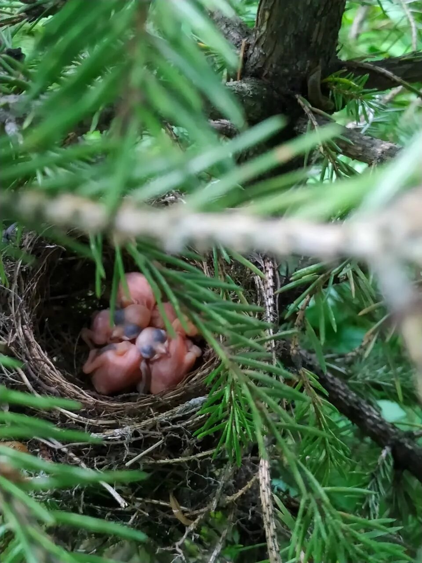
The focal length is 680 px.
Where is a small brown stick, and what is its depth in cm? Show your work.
Location: (241, 59)
Edge pixels: (238, 80), (244, 38)
Apparent size = sqrt((244 - 238)^2 + (80 - 38)^2) = 42 px
Physical size ≈ 2.5 cm
Distance = focal length * physical size / apparent size = 680 * 2.5 / 42 = 40.5 cm
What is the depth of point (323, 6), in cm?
37.0
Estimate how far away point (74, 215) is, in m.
0.199
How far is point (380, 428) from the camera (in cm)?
48.6
